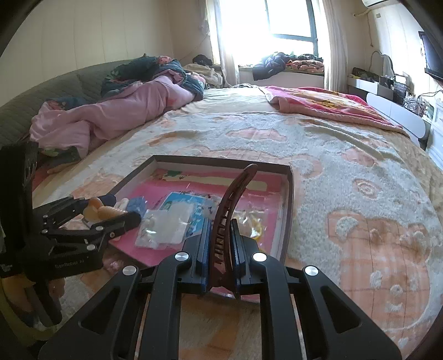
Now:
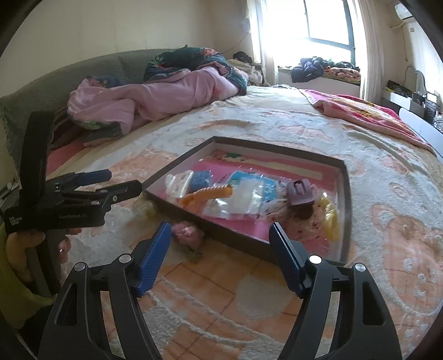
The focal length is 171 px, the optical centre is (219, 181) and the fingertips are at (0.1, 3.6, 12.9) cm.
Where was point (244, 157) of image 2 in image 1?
[184, 174]
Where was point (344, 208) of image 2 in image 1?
[285, 223]
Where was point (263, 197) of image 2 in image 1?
[189, 223]
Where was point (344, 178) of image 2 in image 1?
[290, 187]
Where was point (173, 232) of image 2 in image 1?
[105, 266]
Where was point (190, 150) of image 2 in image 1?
[131, 173]
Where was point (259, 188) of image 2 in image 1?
[186, 213]
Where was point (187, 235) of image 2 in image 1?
[115, 269]
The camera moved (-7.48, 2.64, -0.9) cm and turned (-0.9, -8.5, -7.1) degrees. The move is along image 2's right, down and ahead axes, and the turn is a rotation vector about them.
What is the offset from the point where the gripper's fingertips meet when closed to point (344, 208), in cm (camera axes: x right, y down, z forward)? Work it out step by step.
In image 1: (285, 223)
Lens distortion: too large to triangulate
Depth ≈ 19.2 cm
Right of the camera ≈ 17.8 cm
Down from the camera ≈ 3.8 cm
From the fingertips = (right, down, depth) - fingertips = (17.8, 3.8, 19.2) - (0.1, 3.6, 12.9) = (17.7, 0.2, 6.3) cm
Is that point where the fingertips would close? no
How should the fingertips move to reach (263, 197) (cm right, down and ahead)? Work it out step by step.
In image 1: (189, 223)
Lens distortion: small
Corrected for the turn = (189, 223) rotated by (0.9, 8.5, 7.1) degrees = (210, 217)
Parallax in x = 210 - 263 = -53 px
Pixels from centre = 210 - 219 = -9 px
Depth = (focal length · move right - pixels from centre · move ahead) / parallax = (171 · (-7.48) - (-9) · (-0.9)) / (-53) = (-1279.08 - 8.1) / (-53) = -1287.18 / (-53) = 24.3 cm
Right of the camera = (x - centre x) · depth / focal length = (263 - 219) · 24.3 / 171 = 6.3 cm
Down from the camera = (y - centre y) · depth / focal length = (197 - 181) · 24.3 / 171 = 2.3 cm
From the fingertips = (right, down, depth) - fingertips = (6.3, 2.3, 24.3) - (0.1, 3.6, 12.9) = (6.2, -1.3, 11.4) cm
Is that point where the fingertips would close? no
